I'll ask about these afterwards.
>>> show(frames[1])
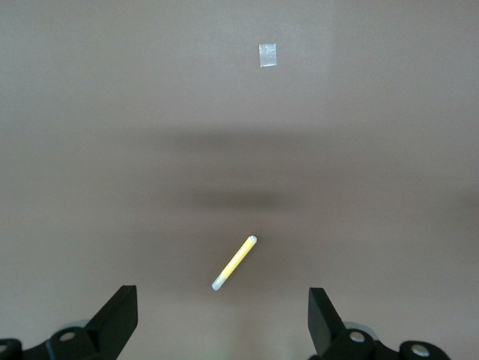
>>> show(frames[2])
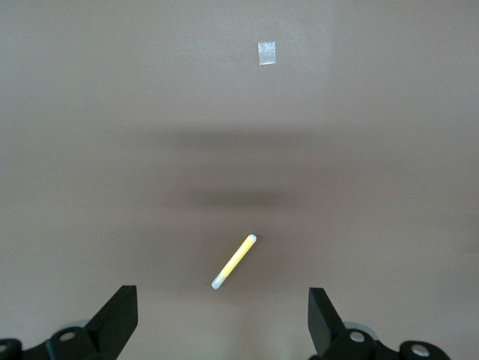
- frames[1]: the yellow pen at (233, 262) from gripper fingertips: 371 mm
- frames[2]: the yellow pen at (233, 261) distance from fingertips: 370 mm
